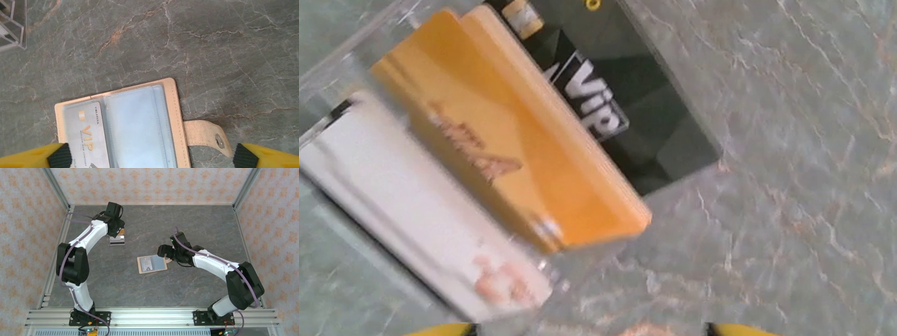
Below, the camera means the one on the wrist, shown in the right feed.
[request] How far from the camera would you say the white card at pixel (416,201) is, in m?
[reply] 0.150 meters
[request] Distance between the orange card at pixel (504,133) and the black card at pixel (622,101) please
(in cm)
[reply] 3.9 centimeters
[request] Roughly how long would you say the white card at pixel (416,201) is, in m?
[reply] 0.085 meters
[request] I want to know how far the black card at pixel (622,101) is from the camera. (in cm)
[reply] 15.7 centimeters
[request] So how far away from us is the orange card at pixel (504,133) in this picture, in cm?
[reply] 14.9 centimeters
